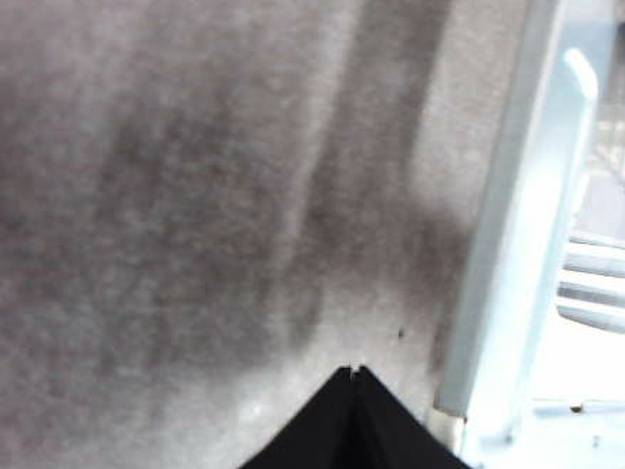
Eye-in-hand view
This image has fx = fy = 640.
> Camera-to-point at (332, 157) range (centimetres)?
13.9
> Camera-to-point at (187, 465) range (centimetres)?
12.3
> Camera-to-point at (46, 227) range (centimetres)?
9.5
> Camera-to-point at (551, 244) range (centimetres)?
11.9
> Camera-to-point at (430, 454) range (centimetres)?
9.1
